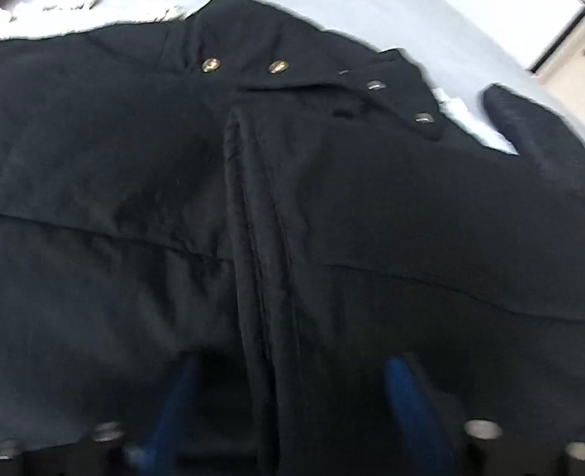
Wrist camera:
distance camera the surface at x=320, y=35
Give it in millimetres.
285 millimetres.
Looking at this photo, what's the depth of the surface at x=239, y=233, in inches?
5.2 inches.
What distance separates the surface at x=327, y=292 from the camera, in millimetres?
130 millimetres.
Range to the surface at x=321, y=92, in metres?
0.237 metres.
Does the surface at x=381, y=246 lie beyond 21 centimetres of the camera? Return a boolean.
False
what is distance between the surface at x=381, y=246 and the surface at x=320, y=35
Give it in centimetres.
22.7 centimetres.
